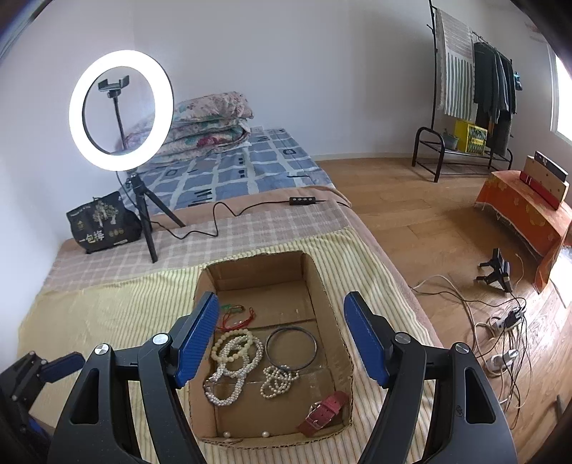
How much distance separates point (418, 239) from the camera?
35.04 inches

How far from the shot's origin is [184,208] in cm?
59.9

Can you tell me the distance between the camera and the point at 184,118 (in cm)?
90.6

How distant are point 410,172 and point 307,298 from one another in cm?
162.3

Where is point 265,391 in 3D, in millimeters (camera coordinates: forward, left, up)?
(224, 19, -191)

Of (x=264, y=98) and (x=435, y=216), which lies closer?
(x=435, y=216)

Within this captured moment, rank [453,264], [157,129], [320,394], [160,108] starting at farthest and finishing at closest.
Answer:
[453,264]
[157,129]
[160,108]
[320,394]

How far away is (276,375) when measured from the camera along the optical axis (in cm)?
23.5

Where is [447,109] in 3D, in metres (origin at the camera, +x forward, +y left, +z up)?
(1.094, -1.257, 0.968)

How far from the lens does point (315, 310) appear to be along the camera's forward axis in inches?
12.20

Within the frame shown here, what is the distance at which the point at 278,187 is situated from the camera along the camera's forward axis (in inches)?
26.93

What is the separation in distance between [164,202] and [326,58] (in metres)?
1.46

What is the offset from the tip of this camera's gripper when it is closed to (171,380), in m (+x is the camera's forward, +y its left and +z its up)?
(-0.072, 0.039, -0.013)

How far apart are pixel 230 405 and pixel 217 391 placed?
0.03m

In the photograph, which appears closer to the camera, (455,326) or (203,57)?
(455,326)

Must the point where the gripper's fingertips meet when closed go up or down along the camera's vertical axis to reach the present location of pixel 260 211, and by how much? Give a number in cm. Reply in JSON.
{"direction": "up", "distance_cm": 10.1}

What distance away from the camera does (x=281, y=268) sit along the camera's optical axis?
13.61 inches

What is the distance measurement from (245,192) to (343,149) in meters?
1.31

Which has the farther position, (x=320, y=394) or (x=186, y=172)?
(x=186, y=172)

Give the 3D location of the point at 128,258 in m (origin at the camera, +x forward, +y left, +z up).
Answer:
(0.453, 0.381, -0.052)

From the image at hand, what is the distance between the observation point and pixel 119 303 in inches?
13.51

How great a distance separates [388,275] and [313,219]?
221 mm

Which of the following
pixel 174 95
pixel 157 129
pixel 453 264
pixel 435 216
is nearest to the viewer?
pixel 157 129

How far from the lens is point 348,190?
1.29 m

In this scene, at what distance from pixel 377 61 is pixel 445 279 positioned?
63.86 inches

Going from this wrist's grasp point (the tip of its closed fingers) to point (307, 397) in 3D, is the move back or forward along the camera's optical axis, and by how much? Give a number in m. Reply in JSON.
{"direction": "forward", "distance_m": 0.085}

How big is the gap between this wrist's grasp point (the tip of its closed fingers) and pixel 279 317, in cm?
19.8
